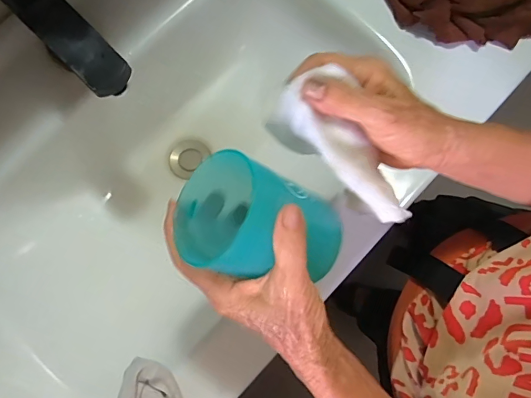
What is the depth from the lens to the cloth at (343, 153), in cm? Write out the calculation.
Edges: (285, 86), (410, 215)
Real size across the view ≈ 12.6 cm
Size in the image = √((410 - 285)² + (215 - 86)²) = 180 px
Focal length ≈ 420 px
Depth = focal length · real size / size in the image = 420 · 12.6 / 180 = 29.4 cm
